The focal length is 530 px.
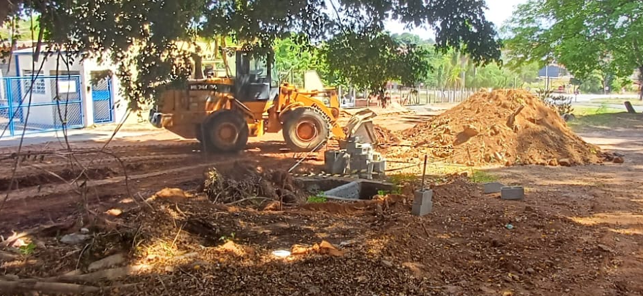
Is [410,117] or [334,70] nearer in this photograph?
[334,70]

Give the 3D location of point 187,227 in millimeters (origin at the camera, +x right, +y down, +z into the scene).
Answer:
(-1372, 807, 5528)

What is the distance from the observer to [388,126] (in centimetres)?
1983

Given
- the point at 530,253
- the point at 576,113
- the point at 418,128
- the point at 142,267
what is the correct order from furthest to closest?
the point at 576,113
the point at 418,128
the point at 530,253
the point at 142,267

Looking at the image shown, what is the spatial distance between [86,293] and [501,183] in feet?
24.6

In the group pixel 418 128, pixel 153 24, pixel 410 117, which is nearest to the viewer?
pixel 153 24

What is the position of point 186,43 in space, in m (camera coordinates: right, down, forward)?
(-2.16, -1.68, 8.55)

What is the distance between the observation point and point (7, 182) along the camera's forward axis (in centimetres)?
958

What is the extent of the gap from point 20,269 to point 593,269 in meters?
5.09

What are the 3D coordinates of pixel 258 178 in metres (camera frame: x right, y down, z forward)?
(-0.98, 0.47, 8.38)

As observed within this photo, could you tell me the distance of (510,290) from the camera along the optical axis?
4.46 m

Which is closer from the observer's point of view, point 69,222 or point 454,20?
point 69,222

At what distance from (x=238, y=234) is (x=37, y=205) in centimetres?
409

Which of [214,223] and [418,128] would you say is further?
[418,128]

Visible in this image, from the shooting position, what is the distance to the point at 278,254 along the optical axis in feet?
16.8

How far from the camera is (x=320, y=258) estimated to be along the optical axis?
16.4 ft

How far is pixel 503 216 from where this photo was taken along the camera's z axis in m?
6.84

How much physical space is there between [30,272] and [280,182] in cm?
460

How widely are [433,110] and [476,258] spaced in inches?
1162

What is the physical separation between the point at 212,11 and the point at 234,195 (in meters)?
2.78

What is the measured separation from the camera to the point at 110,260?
15.2ft

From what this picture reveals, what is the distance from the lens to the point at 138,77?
812cm

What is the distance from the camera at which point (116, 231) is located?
502 cm
